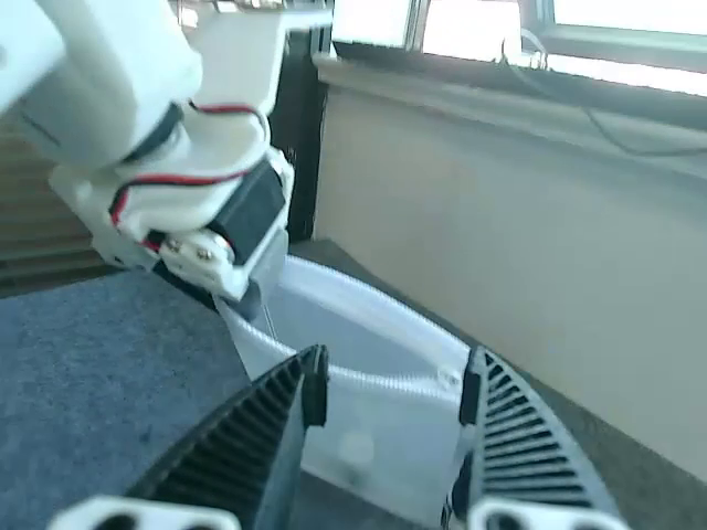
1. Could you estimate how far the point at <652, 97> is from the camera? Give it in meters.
0.35 meters
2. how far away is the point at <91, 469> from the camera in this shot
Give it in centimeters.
35 centimeters
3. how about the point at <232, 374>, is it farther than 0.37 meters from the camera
yes
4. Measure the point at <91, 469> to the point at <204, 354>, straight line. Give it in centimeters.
15 centimeters
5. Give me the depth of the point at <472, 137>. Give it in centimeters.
51 centimeters
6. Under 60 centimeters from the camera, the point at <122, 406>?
yes
